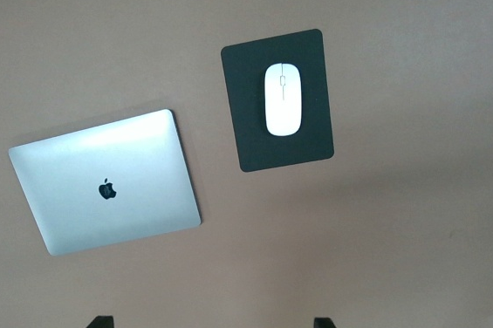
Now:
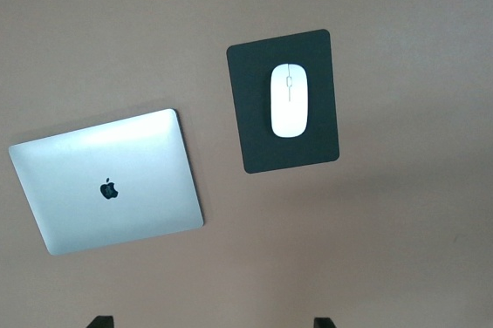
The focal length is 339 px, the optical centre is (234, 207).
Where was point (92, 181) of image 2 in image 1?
[90, 181]
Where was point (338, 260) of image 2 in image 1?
[335, 257]
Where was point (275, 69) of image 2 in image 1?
[268, 68]
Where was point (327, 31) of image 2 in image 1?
[320, 31]
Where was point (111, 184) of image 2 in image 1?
[109, 184]
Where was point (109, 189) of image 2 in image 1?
[107, 189]
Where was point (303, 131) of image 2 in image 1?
[297, 129]
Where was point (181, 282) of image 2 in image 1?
[180, 280]
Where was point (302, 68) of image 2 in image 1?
[295, 67]
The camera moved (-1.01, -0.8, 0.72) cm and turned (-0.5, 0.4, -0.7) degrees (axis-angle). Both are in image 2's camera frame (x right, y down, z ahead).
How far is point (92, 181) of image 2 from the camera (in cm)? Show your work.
Same point in image 1: (90, 181)
Lens distortion: small
With the camera's turn undone = (90, 181) rotated by (0.5, -0.4, 0.7) degrees = (87, 176)
Disparity in x = 87 − 92 = -5 px, too small to triangulate
Depth ≈ 59.7 cm
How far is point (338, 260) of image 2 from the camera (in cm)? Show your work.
Same point in image 1: (335, 257)
Lens distortion: small
With the camera's turn undone = (335, 257) rotated by (0.5, -0.4, 0.7) degrees = (332, 255)
Disparity in x = 332 − 338 = -6 px, too small to triangulate
Depth ≈ 63.6 cm
